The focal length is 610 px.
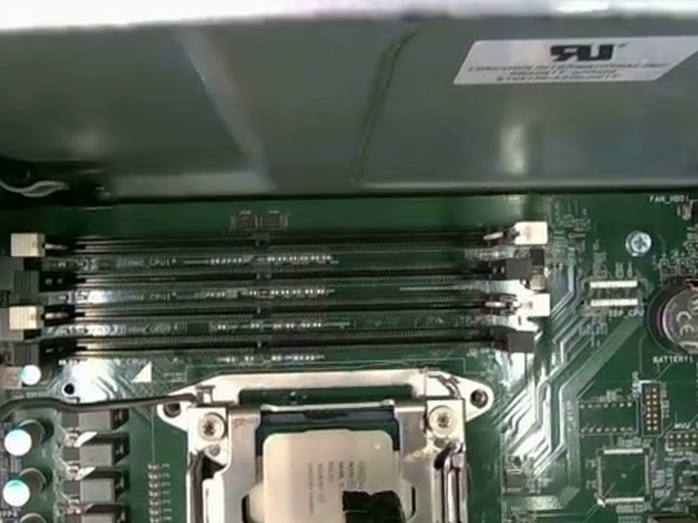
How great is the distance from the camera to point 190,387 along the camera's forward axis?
184 millimetres

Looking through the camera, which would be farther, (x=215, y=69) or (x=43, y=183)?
(x=43, y=183)

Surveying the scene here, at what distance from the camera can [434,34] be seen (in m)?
0.075

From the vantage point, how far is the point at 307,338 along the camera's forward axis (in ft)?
0.608

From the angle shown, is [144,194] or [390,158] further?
[144,194]

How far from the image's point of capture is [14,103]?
106mm

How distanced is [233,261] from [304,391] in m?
0.045

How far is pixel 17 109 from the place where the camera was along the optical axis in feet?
0.361

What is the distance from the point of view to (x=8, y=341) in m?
0.181

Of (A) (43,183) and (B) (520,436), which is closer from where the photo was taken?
(A) (43,183)

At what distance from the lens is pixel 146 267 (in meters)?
0.184

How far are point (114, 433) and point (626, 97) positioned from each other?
163 mm

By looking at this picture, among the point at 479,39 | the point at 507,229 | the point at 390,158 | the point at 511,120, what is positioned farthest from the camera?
the point at 507,229

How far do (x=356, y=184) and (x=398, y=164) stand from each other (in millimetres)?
28

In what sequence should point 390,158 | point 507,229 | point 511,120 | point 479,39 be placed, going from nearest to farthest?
point 479,39 → point 511,120 → point 390,158 → point 507,229

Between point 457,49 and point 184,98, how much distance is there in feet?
0.159

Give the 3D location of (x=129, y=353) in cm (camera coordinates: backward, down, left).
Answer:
(-18.3, 2.8, 6.7)

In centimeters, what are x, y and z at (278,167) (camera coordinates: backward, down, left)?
(-15.2, -2.3, 1.8)

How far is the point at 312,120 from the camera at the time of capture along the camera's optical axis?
11.1 cm

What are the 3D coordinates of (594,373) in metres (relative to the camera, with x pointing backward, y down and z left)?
(-0.192, 0.035, -0.077)

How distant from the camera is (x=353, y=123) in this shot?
0.113m

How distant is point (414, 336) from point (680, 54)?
11.8cm

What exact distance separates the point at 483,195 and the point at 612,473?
0.096 m
